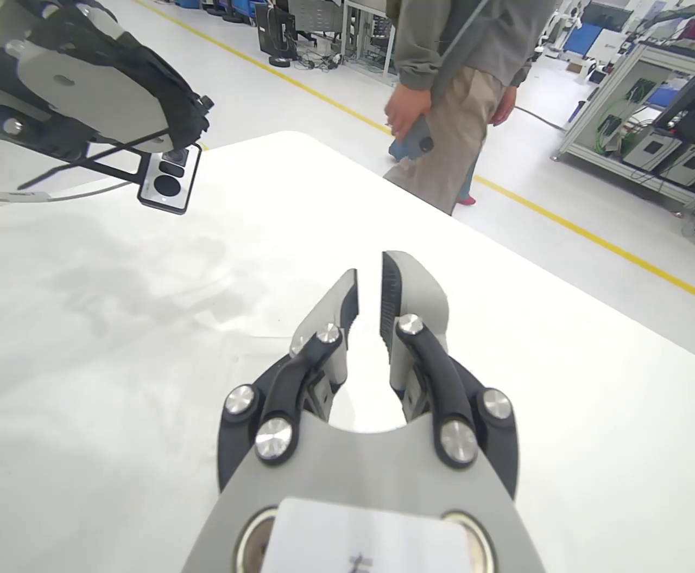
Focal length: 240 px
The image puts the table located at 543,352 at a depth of 0.321 m.
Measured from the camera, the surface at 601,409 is 0.284 m away.
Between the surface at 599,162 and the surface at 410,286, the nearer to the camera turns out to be the surface at 410,286.
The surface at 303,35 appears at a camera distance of 3.503 m.
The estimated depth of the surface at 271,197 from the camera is 0.427 m.
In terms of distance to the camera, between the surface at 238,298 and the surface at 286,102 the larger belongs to the surface at 286,102.
